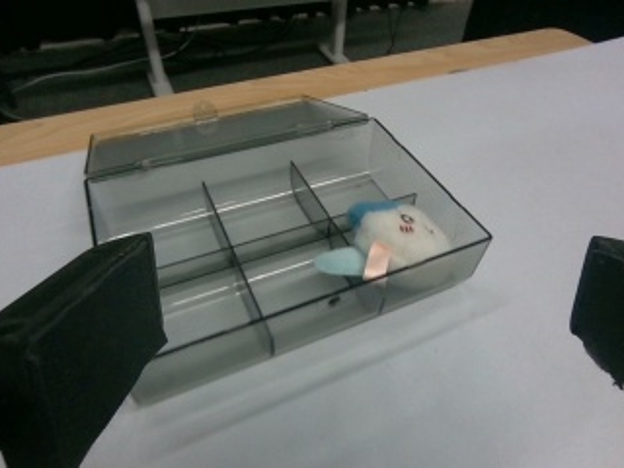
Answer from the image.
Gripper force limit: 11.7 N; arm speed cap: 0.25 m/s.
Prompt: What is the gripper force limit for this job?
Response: 11.7 N

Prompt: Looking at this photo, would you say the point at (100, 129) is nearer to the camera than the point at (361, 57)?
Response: yes

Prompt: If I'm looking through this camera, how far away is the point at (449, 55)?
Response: ~52.1cm

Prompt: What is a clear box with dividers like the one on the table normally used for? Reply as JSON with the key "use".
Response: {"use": "sorting and storing small items in separate compartments"}

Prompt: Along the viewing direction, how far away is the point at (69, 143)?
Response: ~36.2cm

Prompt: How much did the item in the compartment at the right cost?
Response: I can't tell its price from the photo.

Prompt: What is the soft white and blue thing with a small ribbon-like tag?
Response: It is a small plush toy.

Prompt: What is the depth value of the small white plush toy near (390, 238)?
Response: ~21.1cm

